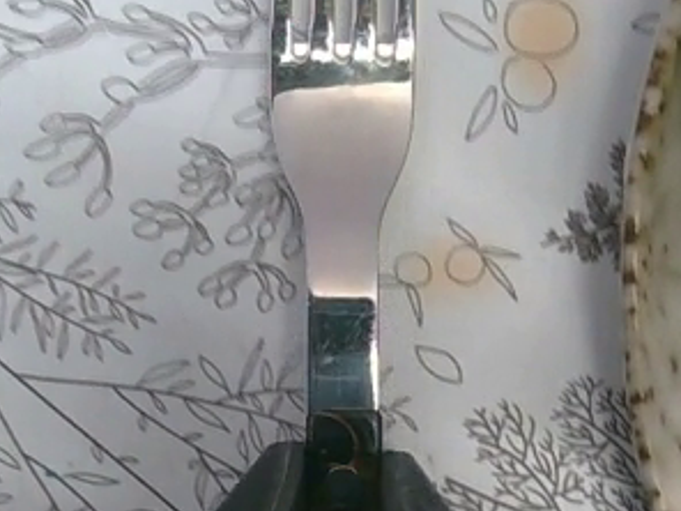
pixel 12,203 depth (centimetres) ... 15.7
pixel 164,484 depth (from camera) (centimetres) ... 15.2
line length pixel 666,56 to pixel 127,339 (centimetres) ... 9.8
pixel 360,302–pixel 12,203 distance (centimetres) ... 6.2
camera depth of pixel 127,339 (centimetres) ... 15.5
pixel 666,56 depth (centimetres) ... 14.1
